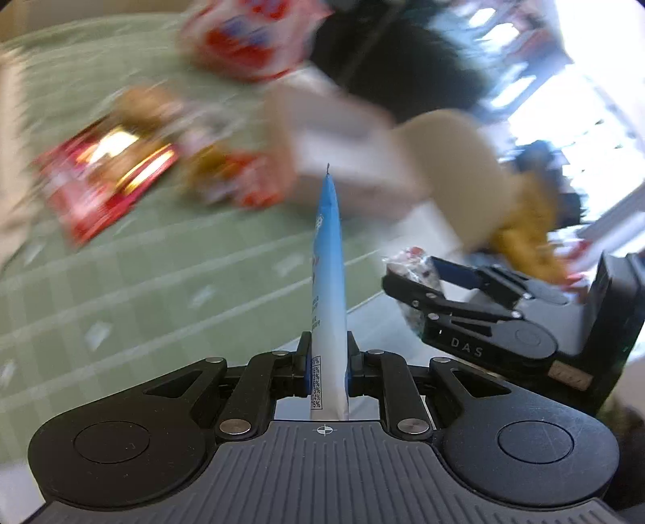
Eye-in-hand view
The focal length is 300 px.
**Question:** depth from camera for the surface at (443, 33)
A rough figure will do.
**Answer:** approx. 63 in

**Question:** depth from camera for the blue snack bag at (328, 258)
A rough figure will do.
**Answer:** approx. 5 in

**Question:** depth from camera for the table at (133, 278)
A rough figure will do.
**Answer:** approx. 9 in

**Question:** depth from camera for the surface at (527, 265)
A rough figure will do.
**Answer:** approx. 63 in

